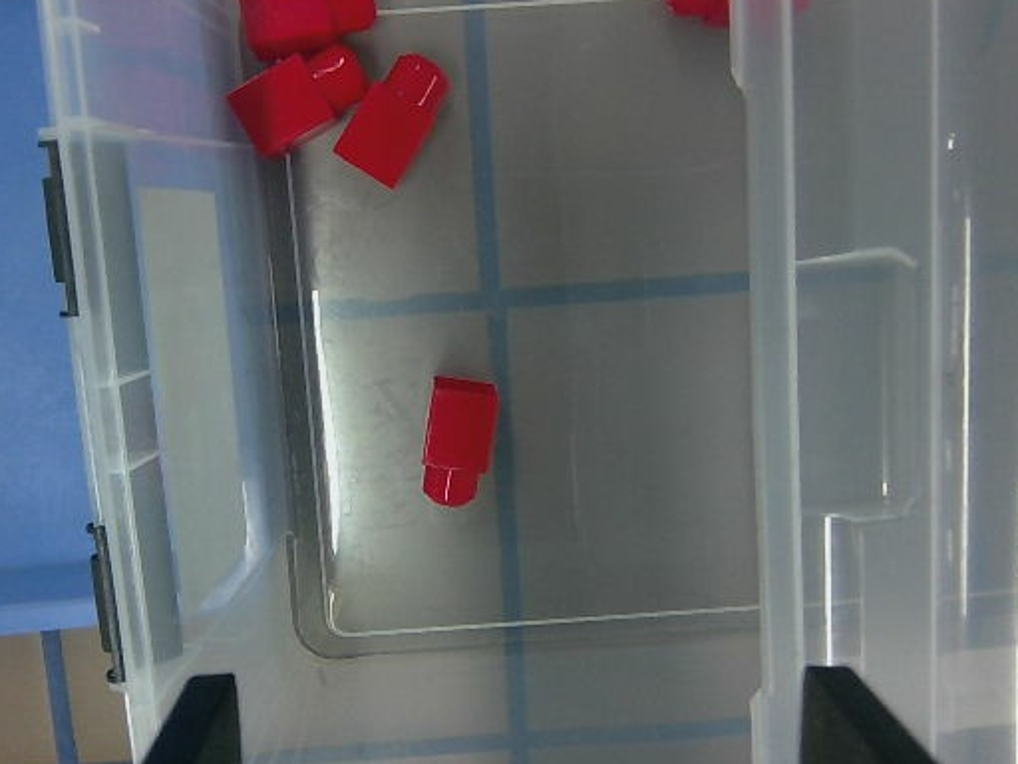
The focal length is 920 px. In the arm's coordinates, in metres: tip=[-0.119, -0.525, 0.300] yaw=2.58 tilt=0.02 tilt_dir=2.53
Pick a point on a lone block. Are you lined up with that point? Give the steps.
Lone block: at (458, 442)
Going straight down, the gripper lands at: (460, 420)
Offset right in the image ≈ -0.002 m
Offset up in the image ≈ -0.010 m
Image right, in the arm's axes = (cos(yaw), sin(yaw)) = (cos(2.58), sin(2.58)) = (-0.846, 0.533)
Image up, in the arm's axes = (-sin(yaw), cos(yaw)) = (-0.533, -0.846)
Move = offset right · image right + offset up · image up = -0.002 · (-0.846, 0.533) + (-0.010) · (-0.533, -0.846) = (0.007, 0.007) m
Target = tip + move = (-0.119, -0.525) + (0.007, 0.007) = (-0.112, -0.518) m
Length of the move = √(0.007² + 0.007²) = 0.010 m
Lined up (within 0.02 m)? 0.010 < 0.02, so yes
